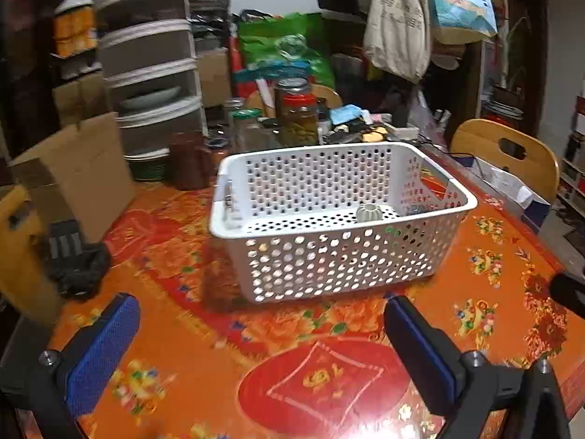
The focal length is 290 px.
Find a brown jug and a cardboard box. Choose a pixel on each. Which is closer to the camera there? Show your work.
Brown jug: pixel (188, 162), depth ~ 59.4 cm
Cardboard box: pixel (81, 177), depth ~ 43.1 cm
Compare the depths: 43.1 < 59.4
Closer: cardboard box
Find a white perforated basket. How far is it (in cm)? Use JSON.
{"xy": [340, 262], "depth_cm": 29.2}
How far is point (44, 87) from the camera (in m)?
0.865
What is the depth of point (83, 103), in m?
0.918
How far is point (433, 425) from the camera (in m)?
0.184
